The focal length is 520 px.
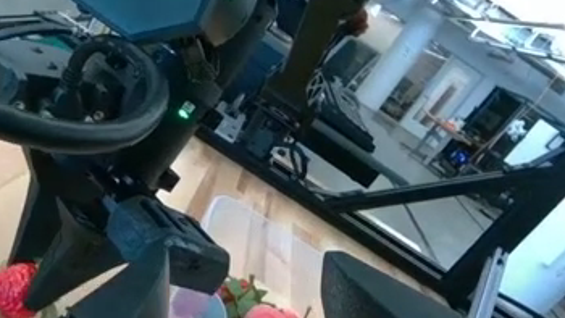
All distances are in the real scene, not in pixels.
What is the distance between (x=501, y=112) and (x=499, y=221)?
3350mm

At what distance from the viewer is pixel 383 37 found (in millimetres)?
4005

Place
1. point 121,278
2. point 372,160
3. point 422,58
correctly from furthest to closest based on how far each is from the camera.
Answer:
point 422,58 > point 372,160 > point 121,278

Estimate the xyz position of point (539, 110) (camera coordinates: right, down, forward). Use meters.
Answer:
(1.745, -0.327, 3.926)

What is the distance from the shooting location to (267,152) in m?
0.75

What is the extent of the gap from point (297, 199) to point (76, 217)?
1.775 feet

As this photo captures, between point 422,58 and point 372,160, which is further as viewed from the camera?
point 422,58

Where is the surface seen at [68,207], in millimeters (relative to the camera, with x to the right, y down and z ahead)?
(-104, 23, 240)

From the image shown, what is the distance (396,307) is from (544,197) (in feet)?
2.46

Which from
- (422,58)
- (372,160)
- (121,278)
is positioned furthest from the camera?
(422,58)

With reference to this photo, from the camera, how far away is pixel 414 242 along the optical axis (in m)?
0.84

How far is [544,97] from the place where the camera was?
163.51 inches

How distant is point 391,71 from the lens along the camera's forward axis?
402.5 centimetres

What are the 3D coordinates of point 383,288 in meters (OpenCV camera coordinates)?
(0.016, 0.021, 0.088)

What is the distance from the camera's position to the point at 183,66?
0.23 meters

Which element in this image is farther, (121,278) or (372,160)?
(372,160)

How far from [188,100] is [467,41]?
4.22 meters

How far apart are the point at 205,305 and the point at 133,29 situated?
179 millimetres

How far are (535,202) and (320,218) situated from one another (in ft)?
0.94

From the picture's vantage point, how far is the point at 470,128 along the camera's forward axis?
393.9cm

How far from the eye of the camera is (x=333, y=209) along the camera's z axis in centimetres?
77.0

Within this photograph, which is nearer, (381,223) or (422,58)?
(381,223)

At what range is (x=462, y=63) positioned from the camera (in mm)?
3962
